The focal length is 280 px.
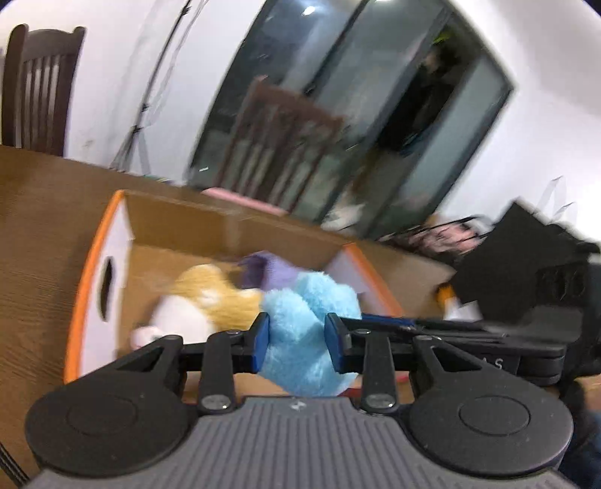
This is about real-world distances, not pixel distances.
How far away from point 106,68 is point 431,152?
8.149ft

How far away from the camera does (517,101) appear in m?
1.913

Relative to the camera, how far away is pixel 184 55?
121.7cm

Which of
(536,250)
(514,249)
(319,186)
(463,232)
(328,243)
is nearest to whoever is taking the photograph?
(328,243)

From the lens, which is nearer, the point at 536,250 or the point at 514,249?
the point at 536,250

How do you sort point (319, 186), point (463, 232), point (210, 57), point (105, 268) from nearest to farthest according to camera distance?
point (105, 268) → point (210, 57) → point (463, 232) → point (319, 186)

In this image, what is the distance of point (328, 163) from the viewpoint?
214.6cm

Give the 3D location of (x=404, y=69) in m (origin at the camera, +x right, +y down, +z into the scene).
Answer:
(0.801, -1.387, 1.712)

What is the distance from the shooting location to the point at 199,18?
1.097 m

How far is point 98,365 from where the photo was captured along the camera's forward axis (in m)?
0.144

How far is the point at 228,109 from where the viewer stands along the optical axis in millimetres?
1645

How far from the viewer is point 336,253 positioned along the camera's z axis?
0.430 m

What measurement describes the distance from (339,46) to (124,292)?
1.926m

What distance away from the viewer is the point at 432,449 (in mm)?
39

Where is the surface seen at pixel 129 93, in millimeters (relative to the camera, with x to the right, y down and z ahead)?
(-1009, -932, 1243)

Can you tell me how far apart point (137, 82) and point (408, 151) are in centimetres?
218.3

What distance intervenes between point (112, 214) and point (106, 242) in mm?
35

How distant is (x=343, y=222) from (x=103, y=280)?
2.459m

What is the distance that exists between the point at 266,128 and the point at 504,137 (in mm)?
2531

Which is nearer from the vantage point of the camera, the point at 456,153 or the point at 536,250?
the point at 536,250

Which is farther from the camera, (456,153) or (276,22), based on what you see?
(456,153)

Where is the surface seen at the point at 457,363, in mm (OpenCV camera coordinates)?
(50, 36, 74)

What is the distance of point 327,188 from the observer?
2.272m
